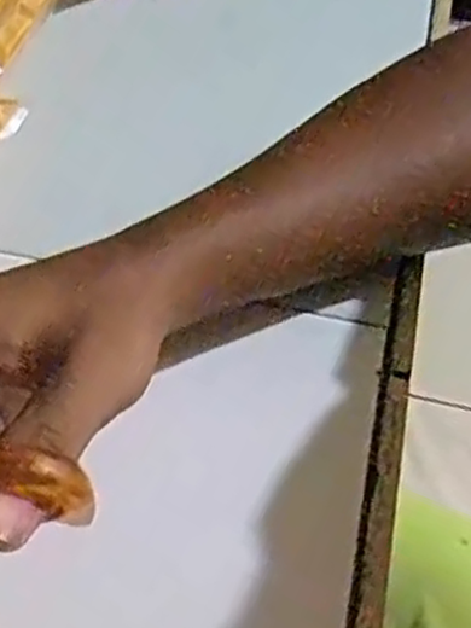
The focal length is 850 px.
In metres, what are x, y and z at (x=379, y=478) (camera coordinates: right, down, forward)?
(0.052, 0.059, 0.325)

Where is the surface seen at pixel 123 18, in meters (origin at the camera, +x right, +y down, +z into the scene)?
(-0.070, -0.186, 0.514)

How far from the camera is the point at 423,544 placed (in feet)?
1.636

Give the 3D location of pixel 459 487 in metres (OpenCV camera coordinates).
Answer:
(0.277, 0.213, 1.125)

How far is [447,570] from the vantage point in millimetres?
491

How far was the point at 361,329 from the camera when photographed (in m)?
0.361

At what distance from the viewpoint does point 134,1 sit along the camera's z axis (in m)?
0.503

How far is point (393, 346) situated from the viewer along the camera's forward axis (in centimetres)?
35.3

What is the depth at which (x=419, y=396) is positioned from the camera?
3.885 feet

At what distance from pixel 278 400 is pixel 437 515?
11.8cm

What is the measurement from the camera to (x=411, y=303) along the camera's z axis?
35.7cm

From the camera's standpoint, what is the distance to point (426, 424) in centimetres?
114.0

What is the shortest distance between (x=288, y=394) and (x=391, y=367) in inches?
5.75

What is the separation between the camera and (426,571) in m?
0.488
